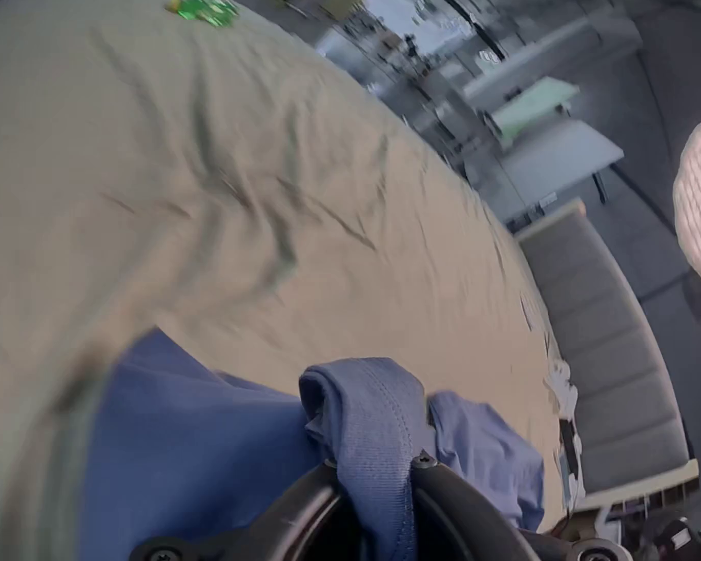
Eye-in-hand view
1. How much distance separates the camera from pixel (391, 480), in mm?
It's about 71 mm away.
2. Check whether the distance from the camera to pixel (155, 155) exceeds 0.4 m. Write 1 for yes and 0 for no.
0
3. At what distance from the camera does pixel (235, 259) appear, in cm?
That's 19.6 cm.
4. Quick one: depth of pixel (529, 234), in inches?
Approximately 47.0 in.
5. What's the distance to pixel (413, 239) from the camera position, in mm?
It's 402 mm away.
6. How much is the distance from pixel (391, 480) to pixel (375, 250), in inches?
My estimate is 10.5 in.
